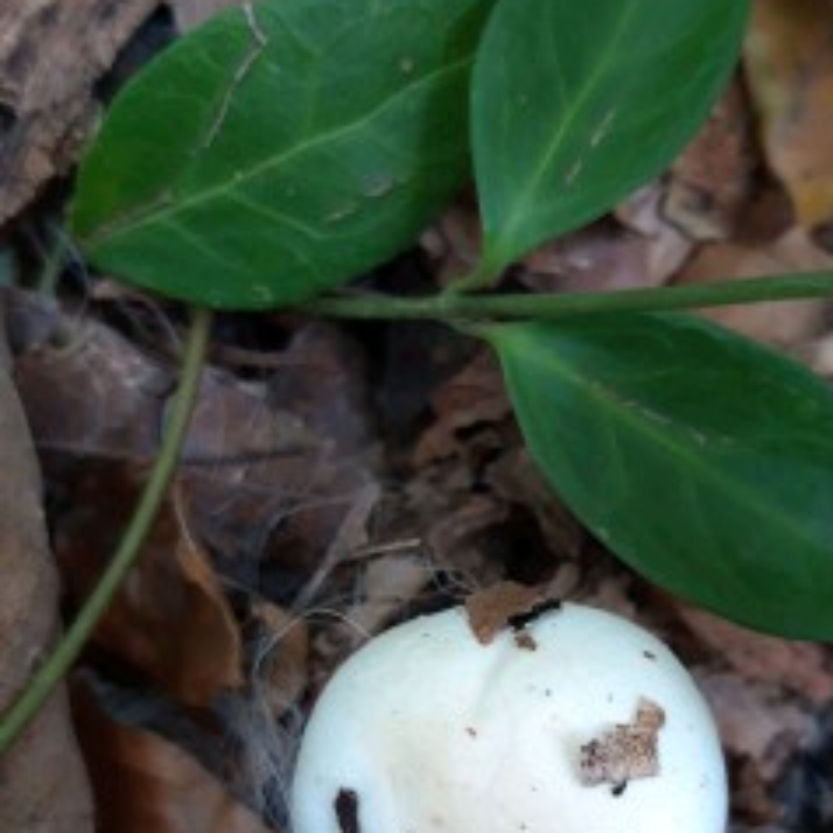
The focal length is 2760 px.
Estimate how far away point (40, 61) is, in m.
0.239
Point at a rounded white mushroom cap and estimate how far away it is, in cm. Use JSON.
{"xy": [512, 799], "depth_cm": 20.8}
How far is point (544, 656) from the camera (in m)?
0.213
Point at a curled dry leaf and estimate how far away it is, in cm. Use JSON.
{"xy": [820, 96], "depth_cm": 25.1}
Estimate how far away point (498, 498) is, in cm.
24.8
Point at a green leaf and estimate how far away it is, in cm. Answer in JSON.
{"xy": [610, 47], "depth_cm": 22.2}
